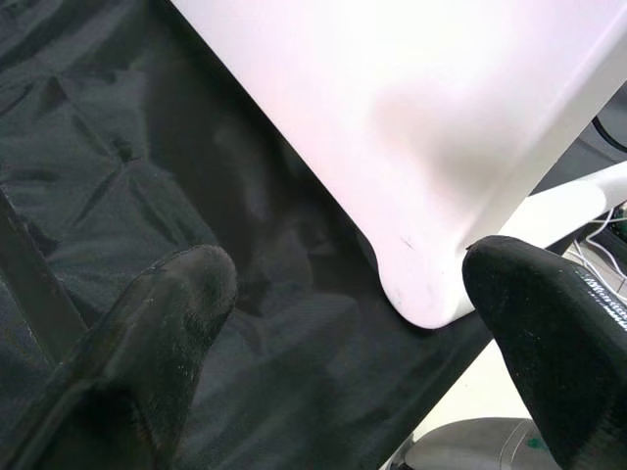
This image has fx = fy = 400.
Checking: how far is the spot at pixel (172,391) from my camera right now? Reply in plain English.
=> About 7.0 cm from the camera.
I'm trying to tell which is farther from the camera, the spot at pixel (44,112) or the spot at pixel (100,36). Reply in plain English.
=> Farther: the spot at pixel (100,36)
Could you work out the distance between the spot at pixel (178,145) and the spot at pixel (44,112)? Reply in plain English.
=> My estimate is 9.8 cm.
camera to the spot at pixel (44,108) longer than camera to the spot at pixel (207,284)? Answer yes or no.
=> Yes.
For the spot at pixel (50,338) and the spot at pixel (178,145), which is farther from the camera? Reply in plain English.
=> The spot at pixel (178,145), by depth.
